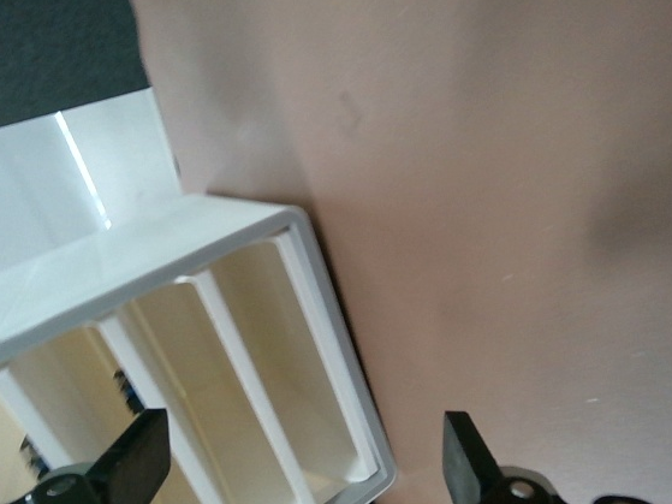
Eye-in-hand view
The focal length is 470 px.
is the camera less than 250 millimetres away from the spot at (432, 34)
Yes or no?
yes
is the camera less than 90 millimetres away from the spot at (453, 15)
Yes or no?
no
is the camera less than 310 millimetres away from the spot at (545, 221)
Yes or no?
yes
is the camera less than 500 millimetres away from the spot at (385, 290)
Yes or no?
yes
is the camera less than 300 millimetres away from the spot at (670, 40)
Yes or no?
yes
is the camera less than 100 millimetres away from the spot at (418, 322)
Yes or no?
no
